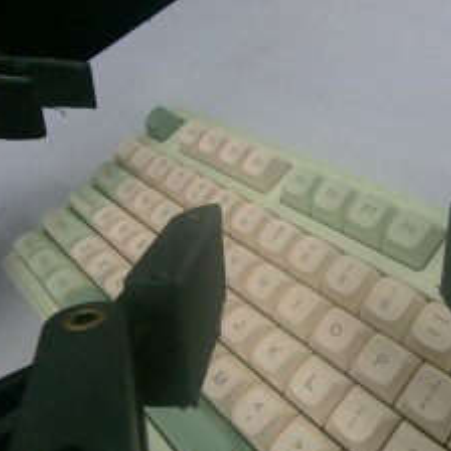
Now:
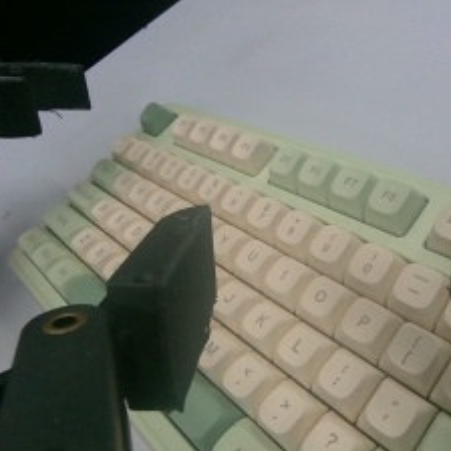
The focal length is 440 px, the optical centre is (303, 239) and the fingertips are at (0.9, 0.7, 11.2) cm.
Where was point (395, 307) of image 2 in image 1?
[413, 346]
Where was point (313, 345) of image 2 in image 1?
[327, 382]
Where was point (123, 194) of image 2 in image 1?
[127, 202]
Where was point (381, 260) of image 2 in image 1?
[400, 297]
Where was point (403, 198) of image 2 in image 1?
[424, 232]
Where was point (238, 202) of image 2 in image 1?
[250, 221]
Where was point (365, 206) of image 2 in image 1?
[383, 236]
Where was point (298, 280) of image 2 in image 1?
[313, 311]
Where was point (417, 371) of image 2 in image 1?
[436, 418]
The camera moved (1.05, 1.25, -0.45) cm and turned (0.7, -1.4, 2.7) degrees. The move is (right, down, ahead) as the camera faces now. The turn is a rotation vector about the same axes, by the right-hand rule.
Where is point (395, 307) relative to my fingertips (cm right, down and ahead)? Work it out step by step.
In image 1: (413, 346)
Lens distortion: small
Corrected for the turn = (413, 346) rotated by (-0.7, 1.4, -2.7) degrees = (430, 347)
Disparity in y = 347 − 307 = 40 px
Pixels from centre = 347 − 239 = 108 px
Depth = (focal length × move down − pixels from centre × move ahead) ÷ disparity = (440 × 1.25 − 108 × (-0.45)) ÷ 40 = (550 − (-48.6)) ÷ 40 = 598.6 ÷ 40 = 15.0 cm
Right of the camera = (x − centre x) × depth ÷ focal length = (395 − 303) × 15.0 ÷ 440 = 3.1 cm
Down from the camera = (y − centre y) × depth ÷ focal length = (307 − 239) × 15.0 ÷ 440 = 2.3 cm
From the fingertips = (right, down, depth) − fingertips = (3.1, 2.3, 15.0) − (0.9, 0.7, 11.2) = (2.2, 1.6, 3.8) cm
Between the fingers? no
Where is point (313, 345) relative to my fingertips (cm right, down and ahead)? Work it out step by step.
In image 1: (327, 382)
Lens distortion: small
Corrected for the turn = (327, 382) rotated by (-0.7, 1.4, -2.7) degrees = (345, 387)
Disparity in y = 387 − 345 = 42 px
Pixels from centre = 387 − 239 = 148 px
Depth = (focal length × move down − pixels from centre × move ahead) ÷ disparity = (440 × 1.25 − 148 × (-0.45)) ÷ 42 = (550 − (-66.6)) ÷ 42 = 616.6 ÷ 42 = 14.7 cm
Right of the camera = (x − centre x) × depth ÷ focal length = (313 − 303) × 14.7 ÷ 440 = 0.3 cm
Down from the camera = (y − centre y) × depth ÷ focal length = (345 − 239) × 14.7 ÷ 440 = 3.5 cm
From the fingertips = (right, down, depth) − fingertips = (0.3, 3.5, 14.7) − (0.9, 0.7, 11.2) = (-0.6, 2.8, 3.5) cm
Between the fingers? no
